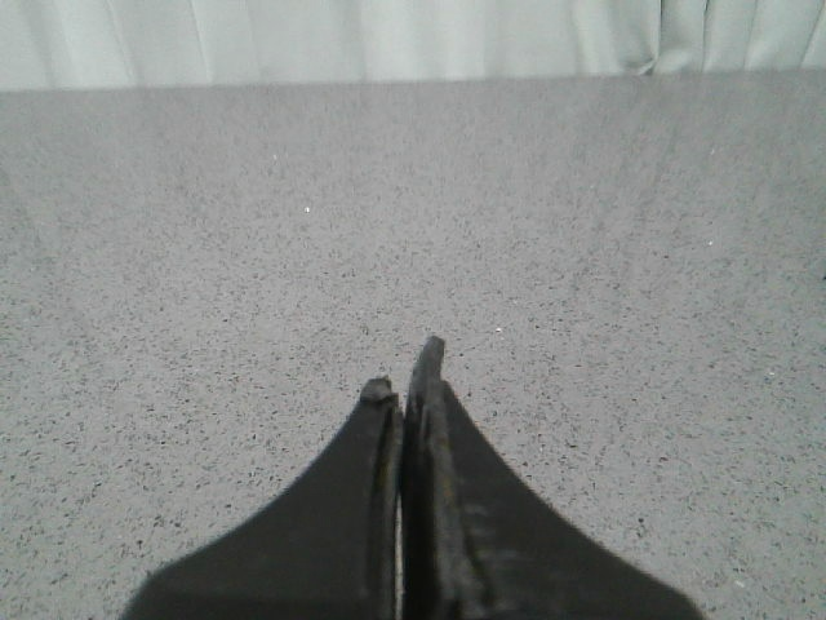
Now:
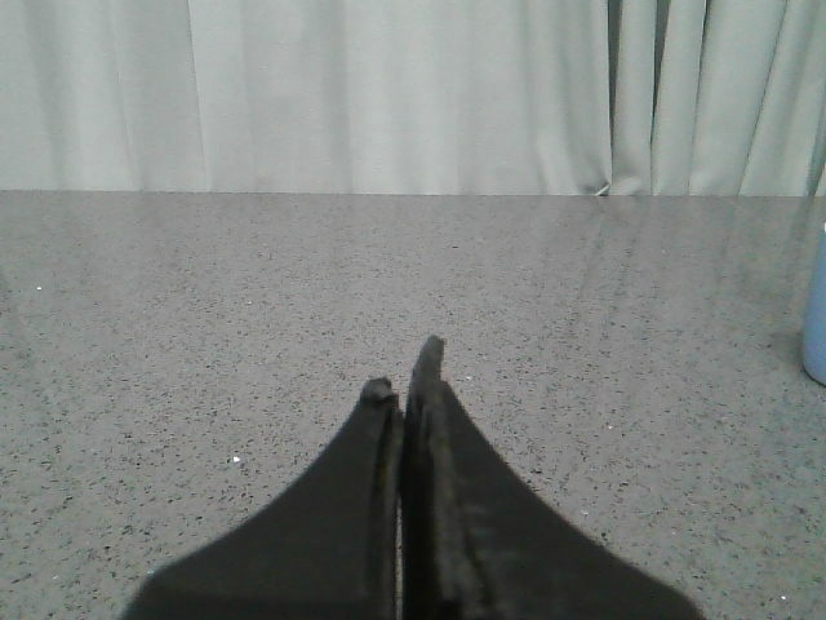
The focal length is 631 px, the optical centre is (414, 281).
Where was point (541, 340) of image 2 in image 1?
[576, 277]
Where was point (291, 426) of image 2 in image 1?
[315, 394]
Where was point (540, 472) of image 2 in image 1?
[574, 445]
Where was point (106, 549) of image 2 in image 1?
[139, 544]
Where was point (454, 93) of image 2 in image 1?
out of view
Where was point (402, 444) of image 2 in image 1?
on the gripper
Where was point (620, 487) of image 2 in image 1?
[659, 463]
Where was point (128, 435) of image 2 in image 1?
[150, 408]
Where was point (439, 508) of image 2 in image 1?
on the gripper
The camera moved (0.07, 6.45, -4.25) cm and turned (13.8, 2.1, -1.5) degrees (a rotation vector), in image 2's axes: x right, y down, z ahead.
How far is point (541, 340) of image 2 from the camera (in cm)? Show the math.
Same point in image 1: (576, 277)
Lens distortion: small
With the camera's turn undone = (576, 277) rotated by (-13.8, -2.1, 1.5) degrees = (554, 435)
Shift in y = 435 - 340 = 95 px
Pixels from centre = 435 - 281 = 154 px
Depth = (focal length · move down - pixels from centre · move ahead) / shift = (631 · 6.45 - 154 · (-4.25)) / 95 = (4069.95 - (-654.5)) / 95 = 4724.45 / 95 = 49.7 cm
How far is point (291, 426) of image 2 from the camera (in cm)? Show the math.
Same point in image 1: (315, 394)
Lens distortion: small
With the camera's turn undone = (315, 394) rotated by (-13.8, -2.1, 1.5) degrees = (277, 559)
Shift in y = 559 - 426 = 133 px
Pixels from centre = 559 - 281 = 278 px
Depth = (focal length · move down - pixels from centre · move ahead) / shift = (631 · 6.45 - 278 · (-4.25)) / 133 = (4069.95 - (-1181.5)) / 133 = 5251.45 / 133 = 39.5 cm
